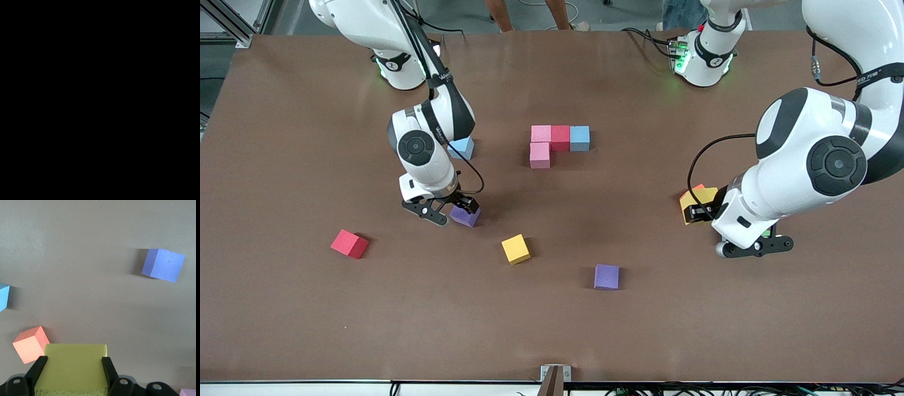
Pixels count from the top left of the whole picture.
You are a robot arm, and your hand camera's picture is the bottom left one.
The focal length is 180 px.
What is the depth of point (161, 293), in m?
0.458
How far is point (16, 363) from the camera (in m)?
0.505
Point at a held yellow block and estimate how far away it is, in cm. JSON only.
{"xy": [75, 369], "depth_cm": 14.7}
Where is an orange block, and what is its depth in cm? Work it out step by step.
Pixel: (31, 344)
Endpoints: (17, 352), (46, 336)
Size in pixels = √((46 - 17)² + (352 - 336)²) = 33 px
True size ≈ 8.0 cm
Distance = focal length × true size / size in pixels = 180 × 8.0 / 33 = 43.6 cm
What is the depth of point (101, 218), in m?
0.408
